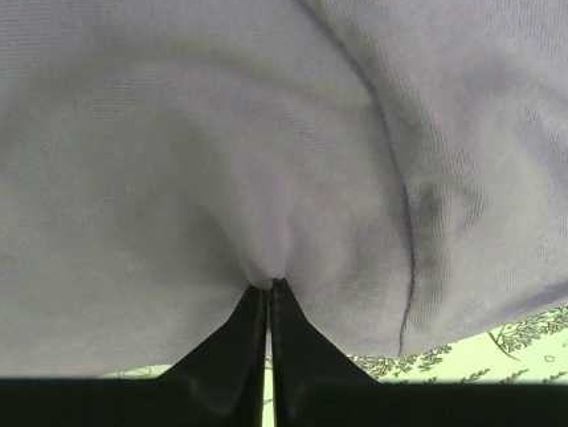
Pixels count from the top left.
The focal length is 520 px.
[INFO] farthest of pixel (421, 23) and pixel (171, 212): pixel (171, 212)
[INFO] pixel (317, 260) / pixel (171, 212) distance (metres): 0.04
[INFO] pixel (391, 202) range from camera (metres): 0.14
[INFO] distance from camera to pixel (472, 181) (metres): 0.13
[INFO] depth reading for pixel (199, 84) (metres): 0.11
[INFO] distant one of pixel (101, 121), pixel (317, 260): pixel (317, 260)
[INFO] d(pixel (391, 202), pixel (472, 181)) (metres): 0.02
